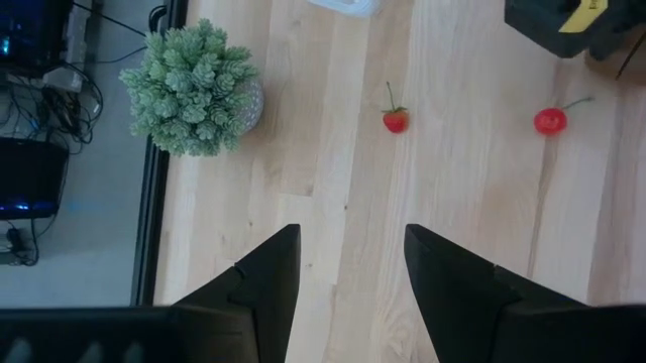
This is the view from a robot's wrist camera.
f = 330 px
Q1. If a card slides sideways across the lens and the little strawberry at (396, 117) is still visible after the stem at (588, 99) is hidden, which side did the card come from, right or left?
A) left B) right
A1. B)

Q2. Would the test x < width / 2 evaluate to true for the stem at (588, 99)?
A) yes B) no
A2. B)

